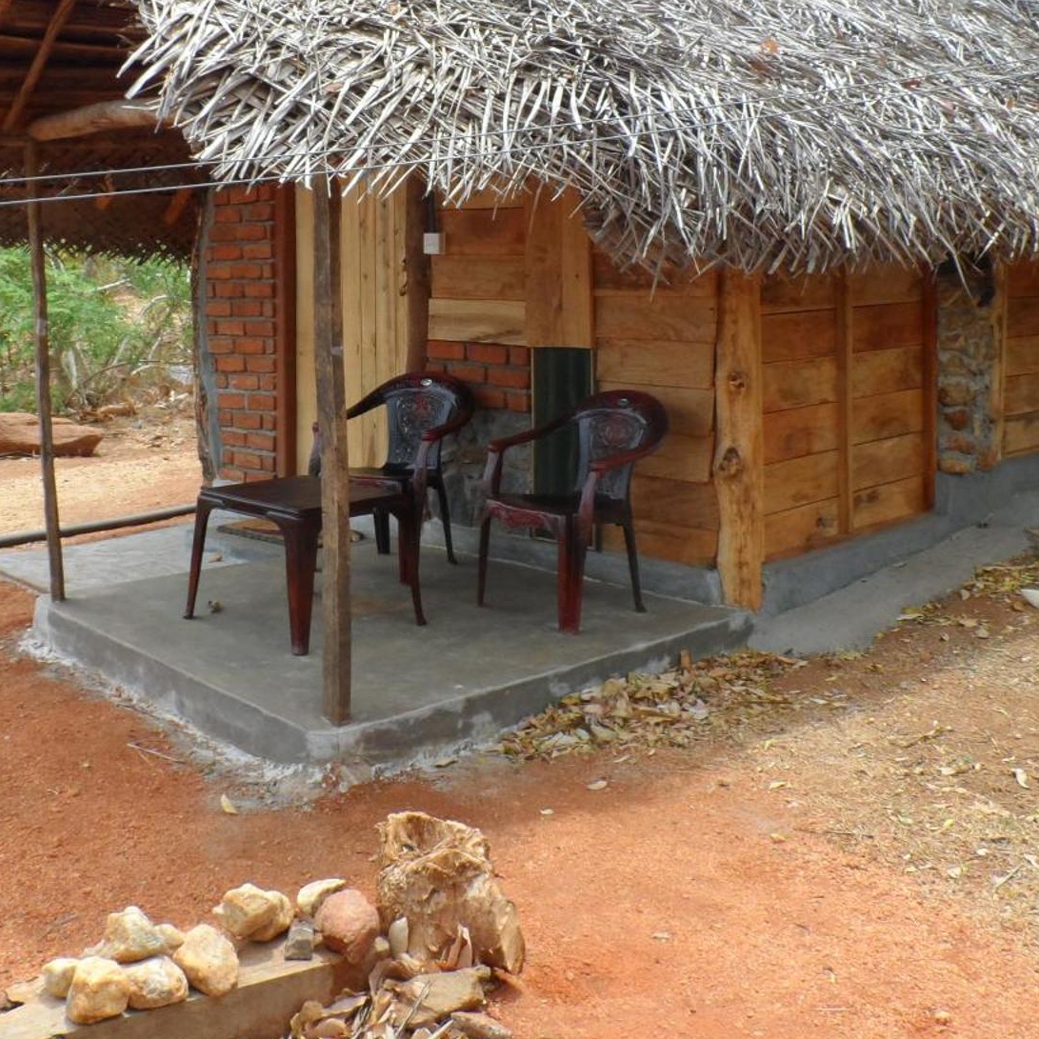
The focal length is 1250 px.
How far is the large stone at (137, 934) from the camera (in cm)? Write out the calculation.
Opposite edges: (100, 945), (174, 945)
Real span ≈ 16.3 cm
Span in the image = 174 - 100 = 74 px
Distance from the camera = focal length · real span / span in the image = 1250 · 16.3 / 74 = 275.3 cm
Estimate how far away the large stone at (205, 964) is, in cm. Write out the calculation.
Opposite edges: (189, 928), (229, 992)
Real span ≈ 16.2 cm
Span in the image = √((229 - 189)² + (992 - 928)²) = 75 px
Distance from the camera = focal length · real span / span in the image = 1250 · 16.2 / 75 = 270.0 cm
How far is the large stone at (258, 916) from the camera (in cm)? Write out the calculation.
Opposite edges: (212, 911), (295, 911)
Real span ≈ 19.4 cm
Span in the image = 295 - 212 = 83 px
Distance from the camera = focal length · real span / span in the image = 1250 · 19.4 / 83 = 292.2 cm
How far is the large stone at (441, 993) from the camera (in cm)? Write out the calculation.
Opposite edges: (402, 990), (490, 977)
Real span ≈ 20.4 cm
Span in the image = √((490 - 402)² + (990 - 977)²) = 89 px
Distance from the camera = focal length · real span / span in the image = 1250 · 20.4 / 89 = 286.5 cm
